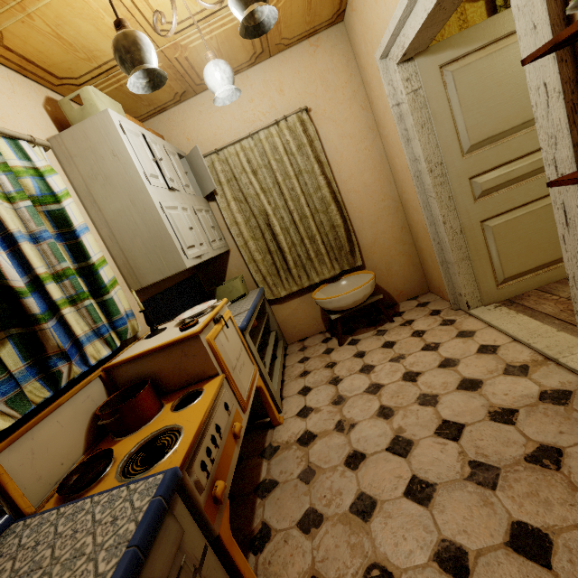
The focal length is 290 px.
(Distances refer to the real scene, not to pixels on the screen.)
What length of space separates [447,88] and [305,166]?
1.34 metres

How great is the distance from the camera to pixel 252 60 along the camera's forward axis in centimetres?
283

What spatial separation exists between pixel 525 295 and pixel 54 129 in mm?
3901

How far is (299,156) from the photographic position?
2.99m

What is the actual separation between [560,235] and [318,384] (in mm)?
1890

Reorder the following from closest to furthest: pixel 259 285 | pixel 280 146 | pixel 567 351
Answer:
pixel 567 351, pixel 280 146, pixel 259 285

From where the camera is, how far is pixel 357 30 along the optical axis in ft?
8.51

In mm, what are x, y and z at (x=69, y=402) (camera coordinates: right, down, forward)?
(-1010, 520, 1327)

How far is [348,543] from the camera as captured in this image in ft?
4.17

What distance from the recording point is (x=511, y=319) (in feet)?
7.34

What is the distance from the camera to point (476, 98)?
85.6 inches

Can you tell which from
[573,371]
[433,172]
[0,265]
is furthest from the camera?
[433,172]

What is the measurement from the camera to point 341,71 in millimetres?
2904

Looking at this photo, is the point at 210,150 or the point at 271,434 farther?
the point at 210,150

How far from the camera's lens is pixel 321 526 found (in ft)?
4.54

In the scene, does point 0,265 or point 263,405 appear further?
point 263,405

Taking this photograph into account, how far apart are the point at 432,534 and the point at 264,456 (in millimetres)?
1103

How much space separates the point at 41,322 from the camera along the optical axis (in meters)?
1.26

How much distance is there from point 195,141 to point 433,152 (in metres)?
2.35

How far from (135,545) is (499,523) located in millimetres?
1300

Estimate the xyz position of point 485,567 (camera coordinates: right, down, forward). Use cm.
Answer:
(70, 99, 103)

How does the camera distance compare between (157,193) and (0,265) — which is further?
(157,193)

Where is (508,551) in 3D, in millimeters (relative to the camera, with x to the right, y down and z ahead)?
(791, 944, 1040)
